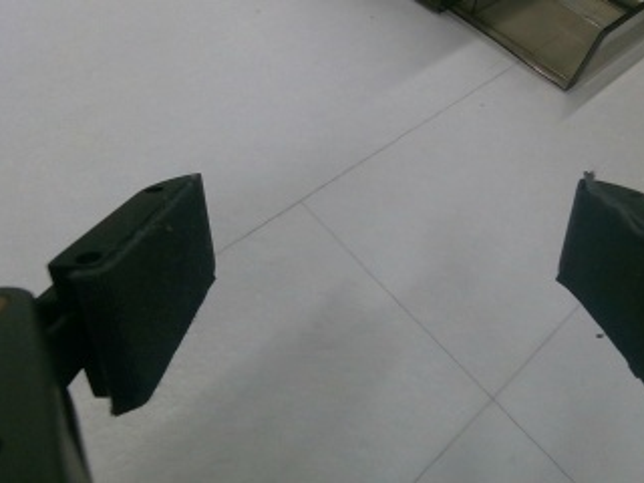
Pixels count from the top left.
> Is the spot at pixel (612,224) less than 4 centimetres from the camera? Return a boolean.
false
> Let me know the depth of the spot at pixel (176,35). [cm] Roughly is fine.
It's about 22 centimetres away.
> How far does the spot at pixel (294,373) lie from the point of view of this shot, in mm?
Its depth is about 130 millimetres.
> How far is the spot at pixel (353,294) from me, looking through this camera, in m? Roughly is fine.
I'd estimate 0.14 metres.
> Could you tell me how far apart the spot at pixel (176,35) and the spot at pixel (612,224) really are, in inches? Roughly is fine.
approx 8 inches
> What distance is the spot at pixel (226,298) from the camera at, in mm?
It's about 145 millimetres away.
